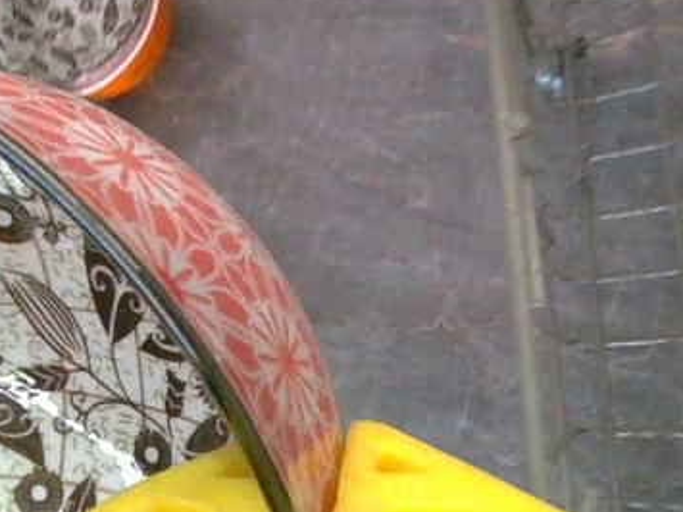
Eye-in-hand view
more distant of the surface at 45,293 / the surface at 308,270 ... The surface at 308,270
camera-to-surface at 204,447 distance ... 4.9 inches
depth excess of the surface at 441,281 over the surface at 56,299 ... 11.5 inches
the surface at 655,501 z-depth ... 14.4 inches
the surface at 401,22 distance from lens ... 17.8 inches
